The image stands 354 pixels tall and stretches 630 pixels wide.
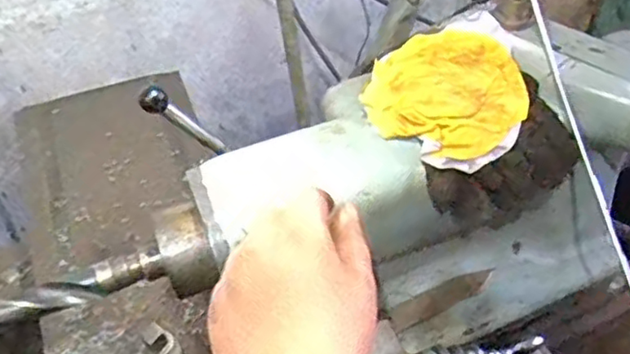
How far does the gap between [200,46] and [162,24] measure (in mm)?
83

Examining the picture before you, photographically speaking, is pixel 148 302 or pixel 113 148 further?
pixel 113 148

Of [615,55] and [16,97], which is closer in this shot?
[615,55]

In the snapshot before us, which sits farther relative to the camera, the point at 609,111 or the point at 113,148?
the point at 113,148

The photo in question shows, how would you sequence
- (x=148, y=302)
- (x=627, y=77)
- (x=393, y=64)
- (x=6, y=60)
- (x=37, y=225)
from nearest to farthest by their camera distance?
(x=627, y=77)
(x=393, y=64)
(x=148, y=302)
(x=37, y=225)
(x=6, y=60)

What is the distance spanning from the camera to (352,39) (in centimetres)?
126.1

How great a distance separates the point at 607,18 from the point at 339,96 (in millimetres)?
1183

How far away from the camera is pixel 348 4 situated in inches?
47.07

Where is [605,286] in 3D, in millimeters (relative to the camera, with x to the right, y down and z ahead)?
(350, 133, 730)

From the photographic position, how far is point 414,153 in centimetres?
55.1

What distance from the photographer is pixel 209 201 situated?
1.772 ft

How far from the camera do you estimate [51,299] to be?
21.91 inches

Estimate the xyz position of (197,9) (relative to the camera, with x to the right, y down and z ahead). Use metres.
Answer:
(-0.198, -0.289, 1.137)

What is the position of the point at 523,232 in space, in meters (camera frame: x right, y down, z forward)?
(0.233, 0.063, 0.691)

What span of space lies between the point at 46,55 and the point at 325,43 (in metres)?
0.483

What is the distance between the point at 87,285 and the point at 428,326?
31.9 cm

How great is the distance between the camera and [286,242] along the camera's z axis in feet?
1.114

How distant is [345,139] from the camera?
0.576 meters

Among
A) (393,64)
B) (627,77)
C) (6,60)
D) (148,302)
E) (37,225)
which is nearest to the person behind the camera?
(627,77)

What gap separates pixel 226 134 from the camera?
1.351 metres

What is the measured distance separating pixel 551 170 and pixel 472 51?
0.444ft

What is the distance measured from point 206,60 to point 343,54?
0.262 meters

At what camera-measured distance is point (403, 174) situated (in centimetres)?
54.9
